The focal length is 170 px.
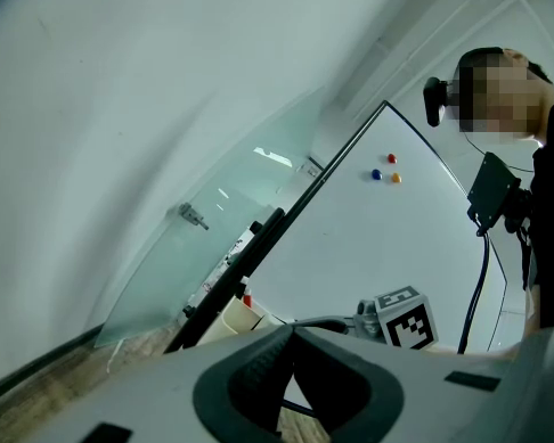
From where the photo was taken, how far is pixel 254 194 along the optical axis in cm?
155.5

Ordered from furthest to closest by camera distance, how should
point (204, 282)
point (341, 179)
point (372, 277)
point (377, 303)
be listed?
point (204, 282) → point (341, 179) → point (372, 277) → point (377, 303)

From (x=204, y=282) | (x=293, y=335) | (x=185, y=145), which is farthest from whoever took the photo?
(x=204, y=282)

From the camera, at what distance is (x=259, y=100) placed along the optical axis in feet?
2.58

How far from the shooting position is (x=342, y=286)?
31.2cm

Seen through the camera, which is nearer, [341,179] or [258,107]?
[341,179]

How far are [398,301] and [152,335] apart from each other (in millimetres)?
1675

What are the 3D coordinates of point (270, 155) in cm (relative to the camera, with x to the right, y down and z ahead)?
(-5.4, -53.0, 135.1)

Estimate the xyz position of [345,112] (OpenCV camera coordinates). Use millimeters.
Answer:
(971, -1631, 2215)

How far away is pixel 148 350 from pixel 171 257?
2.474 feet

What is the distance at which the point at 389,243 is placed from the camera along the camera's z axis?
349mm

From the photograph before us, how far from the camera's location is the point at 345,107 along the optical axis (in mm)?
2172

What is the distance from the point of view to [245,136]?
0.92m

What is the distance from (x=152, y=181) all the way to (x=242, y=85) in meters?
0.50

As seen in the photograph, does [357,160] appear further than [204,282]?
No

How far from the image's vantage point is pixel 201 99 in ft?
1.63

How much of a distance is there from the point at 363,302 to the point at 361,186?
27.1cm

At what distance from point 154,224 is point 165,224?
83 mm

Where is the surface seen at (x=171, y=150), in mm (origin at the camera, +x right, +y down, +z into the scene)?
(-375, -256, 556)

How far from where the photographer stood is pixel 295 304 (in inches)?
11.61

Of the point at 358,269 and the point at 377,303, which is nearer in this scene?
the point at 377,303

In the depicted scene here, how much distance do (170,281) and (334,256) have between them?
3.961 ft

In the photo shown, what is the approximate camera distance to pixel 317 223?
1.112ft
